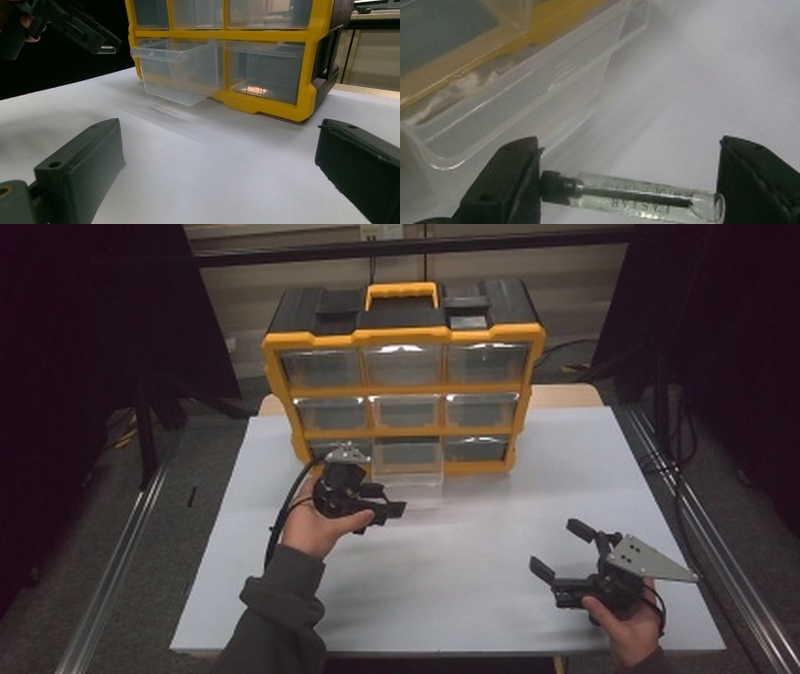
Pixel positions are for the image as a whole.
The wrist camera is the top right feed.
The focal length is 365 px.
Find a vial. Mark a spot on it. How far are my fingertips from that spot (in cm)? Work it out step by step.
Where the fingertips would meet: at (625, 165), depth ≈ 11.4 cm
Vial: at (642, 198), depth ≈ 8.7 cm
Ahead = object depth − fingertip depth = 8.7 − 11.4 = -2.7 cm
Right of the fingertips ≈ 0.2 cm
Down from the fingertips ≈ 0.6 cm
Straight-line distance = √(ahead² + right² + down²) = √((-2.7)² + 0.2² + 0.6²) = 2.8 cm
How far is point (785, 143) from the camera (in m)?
0.276
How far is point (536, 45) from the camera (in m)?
0.273
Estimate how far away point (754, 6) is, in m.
0.353
